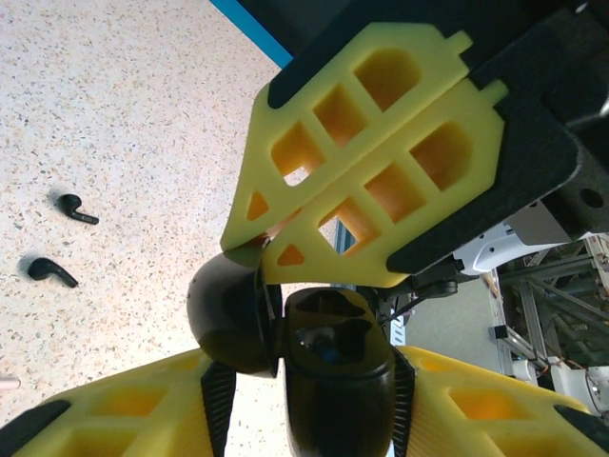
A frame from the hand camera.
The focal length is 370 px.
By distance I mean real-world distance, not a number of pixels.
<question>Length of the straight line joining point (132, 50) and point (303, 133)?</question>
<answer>38.5 cm</answer>
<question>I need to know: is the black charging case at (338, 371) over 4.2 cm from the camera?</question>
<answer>Yes</answer>
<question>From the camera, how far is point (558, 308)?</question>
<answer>327.0 cm</answer>
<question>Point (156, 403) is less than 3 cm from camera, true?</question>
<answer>No</answer>
